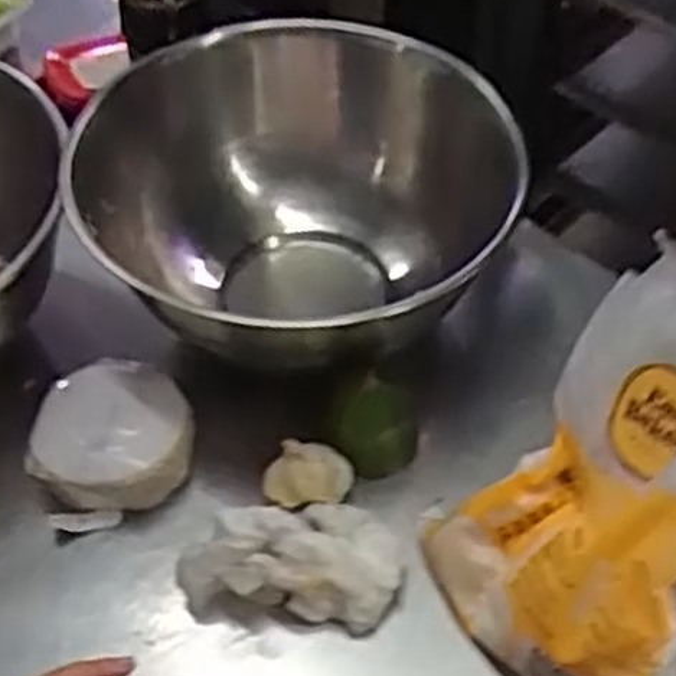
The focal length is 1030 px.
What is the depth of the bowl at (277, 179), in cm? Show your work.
Opposite edges: (61, 193), (528, 193)
Real size: about 30.4 cm
Size in the image = 528 - 61 = 467 px
Distance = focal length * real size / size in the image = 1030 * 30.4 / 467 = 67.0 cm
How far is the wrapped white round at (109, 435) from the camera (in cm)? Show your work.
Opposite edges: (28, 437), (194, 435)
Real size: about 10.1 cm
Size in the image = sqrt((194 - 28)^2 + (437 - 435)^2) = 166 px
Distance = focal length * real size / size in the image = 1030 * 10.1 / 166 = 62.7 cm
